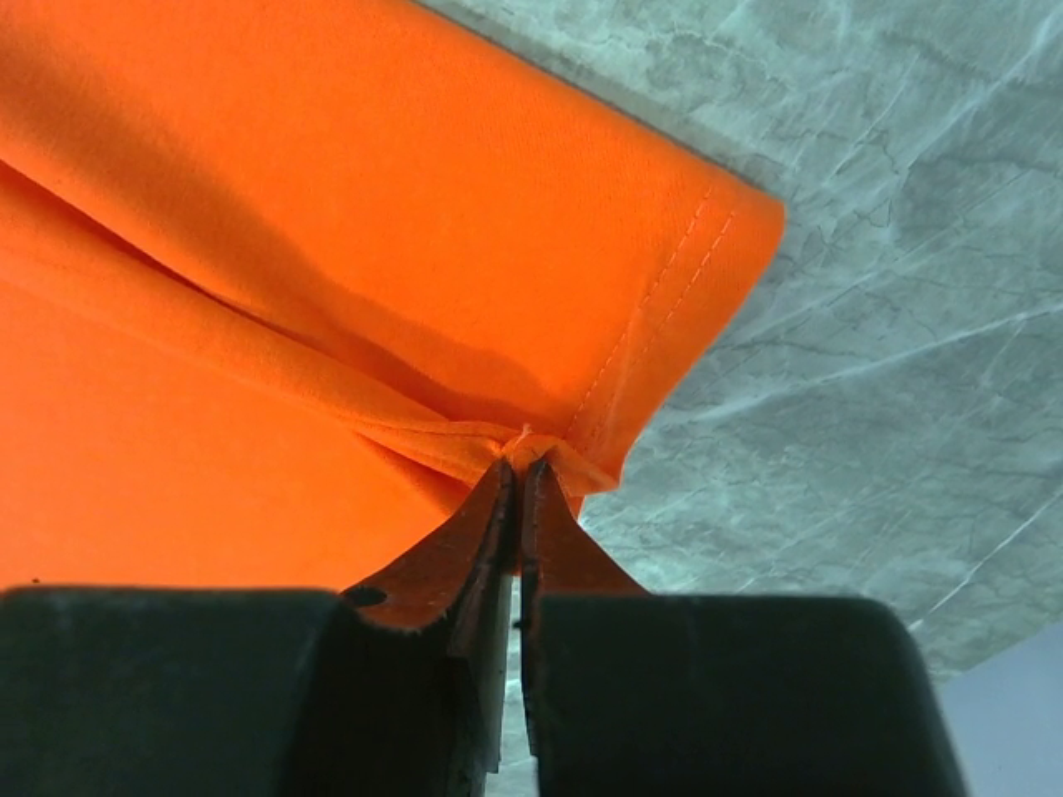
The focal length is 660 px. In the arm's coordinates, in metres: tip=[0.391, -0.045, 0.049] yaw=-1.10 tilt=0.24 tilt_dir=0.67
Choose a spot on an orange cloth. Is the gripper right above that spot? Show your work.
Orange cloth: pixel (334, 258)
Where the gripper would land: (531, 395)
Gap right in the image ≈ -0.046 m
Gap up in the image ≈ 0.037 m
Image right, in the arm's axes = (cos(yaw), sin(yaw)) = (cos(-1.10), sin(-1.10)) = (0.454, -0.891)
Image up, in the arm's axes = (-sin(yaw), cos(yaw)) = (0.891, 0.454)
Move = gap right · image right + gap up · image up = -0.046 · (0.454, -0.891) + 0.037 · (0.891, 0.454) = (0.012, 0.058) m
Target = tip + move = (0.391, -0.045) + (0.012, 0.058) = (0.403, 0.013) m
Distance to move = √(0.012² + 0.058²) = 0.059 m
Lined up (within 0.02 m)? 0.059 ≥ 0.02, so no
